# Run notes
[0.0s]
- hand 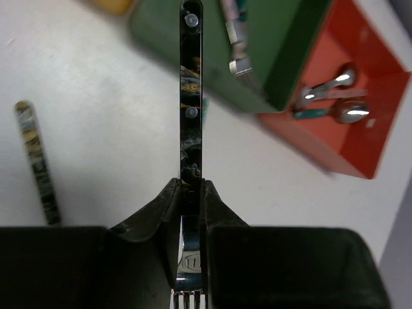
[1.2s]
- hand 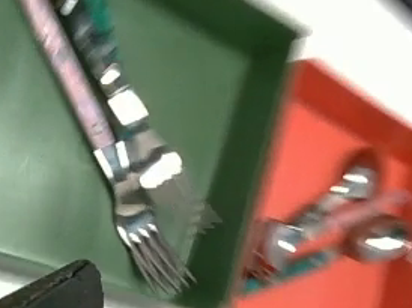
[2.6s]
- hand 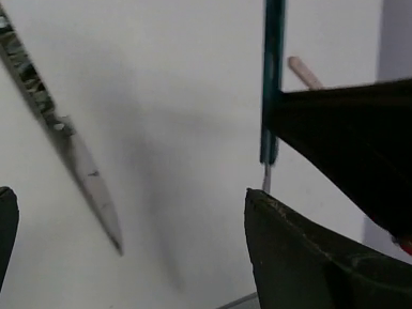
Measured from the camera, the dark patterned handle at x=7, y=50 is twenty-two centimetres away.
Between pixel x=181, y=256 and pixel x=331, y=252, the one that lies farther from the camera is pixel x=181, y=256.
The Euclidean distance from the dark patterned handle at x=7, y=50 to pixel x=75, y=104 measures six centimetres.
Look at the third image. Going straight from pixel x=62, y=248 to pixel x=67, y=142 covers seven centimetres.
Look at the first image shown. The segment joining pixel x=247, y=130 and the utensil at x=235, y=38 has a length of eleven centimetres.
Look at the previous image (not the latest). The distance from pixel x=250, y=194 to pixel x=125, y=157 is eight centimetres.
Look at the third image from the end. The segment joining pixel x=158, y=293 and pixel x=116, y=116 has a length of twenty-one centimetres.
